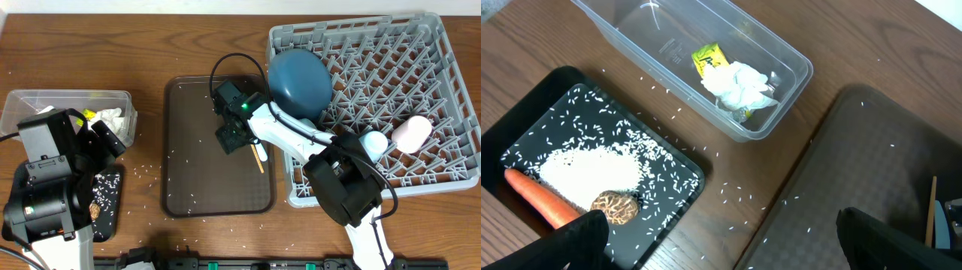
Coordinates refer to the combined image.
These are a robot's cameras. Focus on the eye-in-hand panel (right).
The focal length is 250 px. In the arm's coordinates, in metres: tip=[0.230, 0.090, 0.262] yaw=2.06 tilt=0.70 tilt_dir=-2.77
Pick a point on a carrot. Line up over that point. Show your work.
Carrot: pixel (536, 202)
Spot straight below the gripper: (702, 202)
Error right in the picture: about -0.220 m
Error up in the picture: about -0.003 m
Picture right, in the arm's axes = (cos(yaw), sin(yaw)) = (cos(2.06), sin(2.06)) = (-0.470, 0.883)
Picture up, in the arm's axes = (-sin(yaw), cos(yaw)) = (-0.883, -0.470)
Move = error right * picture right + error up * picture up = -0.220 * (-0.470, 0.883) + (-0.003) * (-0.883, -0.470) = (0.106, -0.193) m
Goal = tip + move = (0.230, 0.090) + (0.106, -0.193) = (0.336, -0.103) m
Distance to move = sqrt(0.106^2 + (-0.193)^2) = 0.220 m
Lined up before the move (within 0.02 m)? 0.220 >= 0.02, so no
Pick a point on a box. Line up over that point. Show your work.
Box: pixel (770, 123)
Spot straight below the gripper: (702, 202)
Error right in the picture: about 0.077 m
Error up in the picture: about 0.095 m
Picture right, in the arm's axes = (cos(yaw), sin(yaw)) = (cos(2.06), sin(2.06)) = (-0.470, 0.883)
Picture up, in the arm's axes = (-sin(yaw), cos(yaw)) = (-0.883, -0.470)
Move = error right * picture right + error up * picture up = 0.077 * (-0.470, 0.883) + 0.095 * (-0.883, -0.470) = (-0.120, 0.023) m
Goal = tip + move = (0.230, 0.090) + (-0.120, 0.023) = (0.110, 0.113) m
Distance to move = sqrt((-0.120)^2 + 0.023^2) = 0.122 m
Lined up before the move (within 0.02 m)? 0.122 >= 0.02, so no
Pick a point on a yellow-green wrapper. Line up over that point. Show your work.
Yellow-green wrapper: pixel (708, 55)
Spot straight below the gripper: (702, 202)
Error right in the picture: about 0.002 m
Error up in the picture: about 0.215 m
Picture right, in the arm's axes = (cos(yaw), sin(yaw)) = (cos(2.06), sin(2.06)) = (-0.470, 0.883)
Picture up, in the arm's axes = (-sin(yaw), cos(yaw)) = (-0.883, -0.470)
Move = error right * picture right + error up * picture up = 0.002 * (-0.470, 0.883) + 0.215 * (-0.883, -0.470) = (-0.191, -0.099) m
Goal = tip + move = (0.230, 0.090) + (-0.191, -0.099) = (0.039, -0.009) m
Distance to move = sqrt((-0.191)^2 + (-0.099)^2) = 0.215 m
Lined up before the move (within 0.02 m)? 0.215 >= 0.02, so no
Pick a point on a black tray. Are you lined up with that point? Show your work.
Black tray: pixel (631, 119)
Spot straight below the gripper: (702, 202)
Error right in the picture: about -0.109 m
Error up in the picture: about 0.117 m
Picture right, in the arm's axes = (cos(yaw), sin(yaw)) = (cos(2.06), sin(2.06)) = (-0.470, 0.883)
Picture up, in the arm's axes = (-sin(yaw), cos(yaw)) = (-0.883, -0.470)
Move = error right * picture right + error up * picture up = -0.109 * (-0.470, 0.883) + 0.117 * (-0.883, -0.470) = (-0.052, -0.151) m
Goal = tip + move = (0.230, 0.090) + (-0.052, -0.151) = (0.178, -0.061) m
Distance to move = sqrt((-0.052)^2 + (-0.151)^2) = 0.160 m
Lined up (within 0.02 m)? 0.160 >= 0.02, so no
